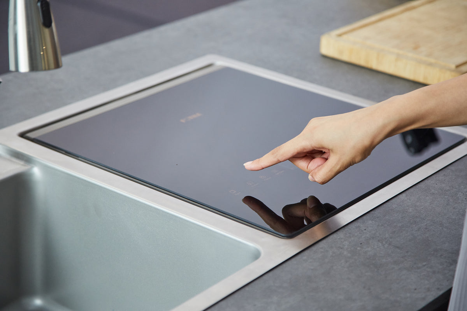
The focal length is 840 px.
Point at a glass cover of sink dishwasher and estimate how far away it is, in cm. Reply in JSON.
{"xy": [228, 137], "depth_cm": 107.9}
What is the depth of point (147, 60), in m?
1.343
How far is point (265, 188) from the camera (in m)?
0.951
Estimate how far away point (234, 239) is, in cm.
85.9
